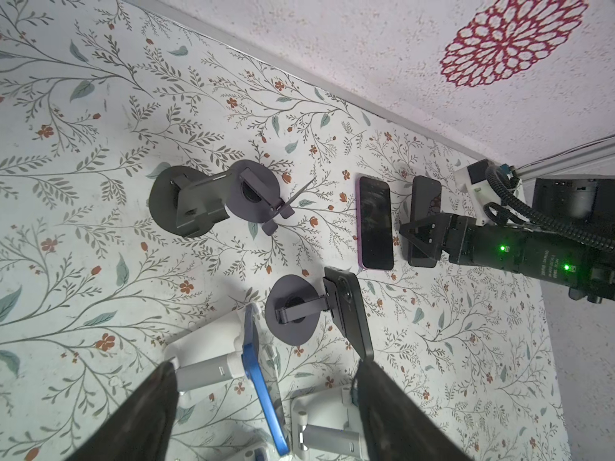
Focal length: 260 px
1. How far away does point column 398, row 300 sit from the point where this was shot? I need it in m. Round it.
Roughly 0.46m from the viewpoint.
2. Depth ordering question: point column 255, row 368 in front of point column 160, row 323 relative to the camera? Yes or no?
yes
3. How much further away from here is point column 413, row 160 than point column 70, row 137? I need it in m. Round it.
About 0.31m further away.
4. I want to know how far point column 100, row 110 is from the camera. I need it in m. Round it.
0.26m.
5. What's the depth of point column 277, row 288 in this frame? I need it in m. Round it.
Estimated at 0.34m.
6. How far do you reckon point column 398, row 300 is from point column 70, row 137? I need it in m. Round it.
I get 0.50m.
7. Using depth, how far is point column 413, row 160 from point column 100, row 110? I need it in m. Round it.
0.53m
